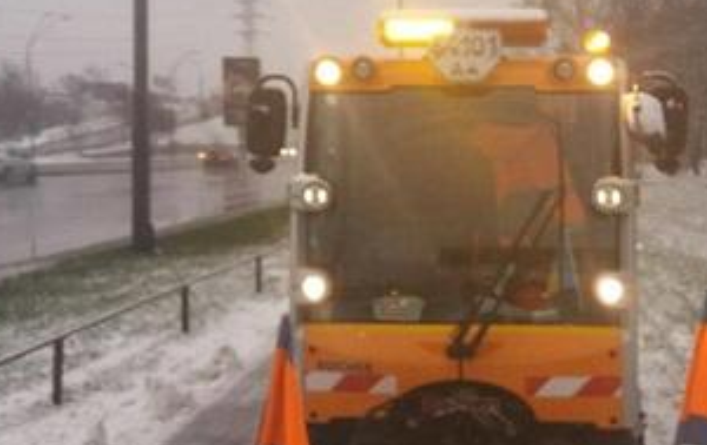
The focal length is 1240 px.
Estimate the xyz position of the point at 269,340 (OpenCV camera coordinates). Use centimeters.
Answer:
(-90, 127, 1331)

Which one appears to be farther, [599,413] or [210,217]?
[210,217]

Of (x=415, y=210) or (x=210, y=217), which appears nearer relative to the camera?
(x=415, y=210)

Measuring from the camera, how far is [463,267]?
6.00 m

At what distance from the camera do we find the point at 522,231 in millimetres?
6014

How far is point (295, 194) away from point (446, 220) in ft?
2.48

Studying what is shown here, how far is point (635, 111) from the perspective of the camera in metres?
5.96

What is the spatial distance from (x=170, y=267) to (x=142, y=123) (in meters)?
3.44

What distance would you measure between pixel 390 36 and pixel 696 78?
2854 inches

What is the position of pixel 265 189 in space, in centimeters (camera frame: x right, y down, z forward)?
(-338, -125, 4805)

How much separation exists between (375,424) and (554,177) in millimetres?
1494

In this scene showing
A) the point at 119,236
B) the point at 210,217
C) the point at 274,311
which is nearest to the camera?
the point at 274,311

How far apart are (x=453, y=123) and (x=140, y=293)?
37.2 ft

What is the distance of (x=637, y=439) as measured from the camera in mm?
6257

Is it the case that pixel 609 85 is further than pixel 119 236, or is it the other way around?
pixel 119 236

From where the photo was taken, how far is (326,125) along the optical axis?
631cm

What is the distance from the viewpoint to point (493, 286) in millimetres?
5918

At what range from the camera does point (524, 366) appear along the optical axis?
19.0 ft

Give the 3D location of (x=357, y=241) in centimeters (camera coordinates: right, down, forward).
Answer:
(2, 9, 619)

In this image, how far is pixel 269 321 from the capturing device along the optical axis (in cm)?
1478

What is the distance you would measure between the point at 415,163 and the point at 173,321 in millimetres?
8969

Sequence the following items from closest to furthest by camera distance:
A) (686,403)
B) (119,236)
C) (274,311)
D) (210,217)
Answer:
(686,403), (274,311), (119,236), (210,217)

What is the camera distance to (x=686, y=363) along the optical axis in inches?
466
